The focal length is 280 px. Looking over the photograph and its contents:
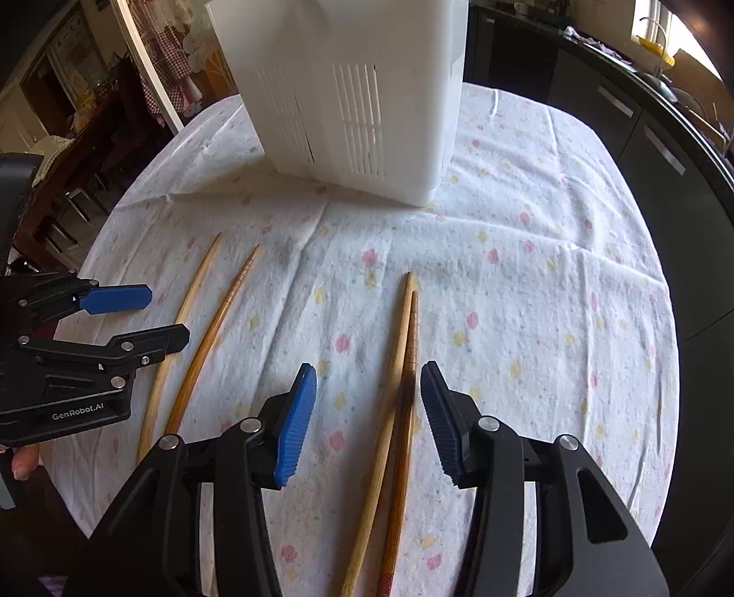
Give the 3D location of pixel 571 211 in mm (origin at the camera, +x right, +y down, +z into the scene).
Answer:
(159, -70, 165)

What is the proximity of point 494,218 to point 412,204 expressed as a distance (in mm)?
55

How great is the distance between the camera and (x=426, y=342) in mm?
137

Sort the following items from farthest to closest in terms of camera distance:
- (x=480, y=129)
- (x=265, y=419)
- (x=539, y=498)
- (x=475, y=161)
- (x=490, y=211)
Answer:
(x=480, y=129), (x=475, y=161), (x=490, y=211), (x=265, y=419), (x=539, y=498)

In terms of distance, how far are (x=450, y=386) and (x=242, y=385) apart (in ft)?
0.349

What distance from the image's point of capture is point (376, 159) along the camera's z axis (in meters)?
0.151

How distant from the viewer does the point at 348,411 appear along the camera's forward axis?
127mm

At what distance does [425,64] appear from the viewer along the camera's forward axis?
0.085 meters

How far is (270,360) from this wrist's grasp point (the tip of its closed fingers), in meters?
0.052

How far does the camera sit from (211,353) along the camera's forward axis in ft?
0.478

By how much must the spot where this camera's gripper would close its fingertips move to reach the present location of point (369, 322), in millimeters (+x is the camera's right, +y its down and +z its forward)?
(2, -27, 15)

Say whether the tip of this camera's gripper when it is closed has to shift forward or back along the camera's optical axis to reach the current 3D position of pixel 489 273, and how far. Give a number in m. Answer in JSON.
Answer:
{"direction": "forward", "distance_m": 0.020}

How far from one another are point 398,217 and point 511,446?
14.5cm

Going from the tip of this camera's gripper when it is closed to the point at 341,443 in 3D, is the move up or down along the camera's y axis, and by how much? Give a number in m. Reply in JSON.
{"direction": "down", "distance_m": 0.029}

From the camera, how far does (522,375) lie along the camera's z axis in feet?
0.406

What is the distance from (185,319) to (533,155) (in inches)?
12.07

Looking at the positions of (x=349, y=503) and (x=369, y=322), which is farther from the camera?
(x=369, y=322)

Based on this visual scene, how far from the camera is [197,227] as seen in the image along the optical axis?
19.3 centimetres

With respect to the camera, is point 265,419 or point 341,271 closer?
point 265,419

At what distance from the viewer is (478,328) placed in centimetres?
13.7

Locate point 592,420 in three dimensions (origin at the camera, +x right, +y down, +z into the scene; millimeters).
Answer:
(124, 64, 106)

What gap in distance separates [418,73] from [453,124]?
53mm

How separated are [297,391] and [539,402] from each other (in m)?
0.115

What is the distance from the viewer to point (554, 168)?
0.613 ft

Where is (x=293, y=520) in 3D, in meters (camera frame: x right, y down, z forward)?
(-0.034, 0.105, 0.104)

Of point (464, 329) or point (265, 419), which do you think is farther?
point (464, 329)

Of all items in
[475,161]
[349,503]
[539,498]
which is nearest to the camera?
[539,498]
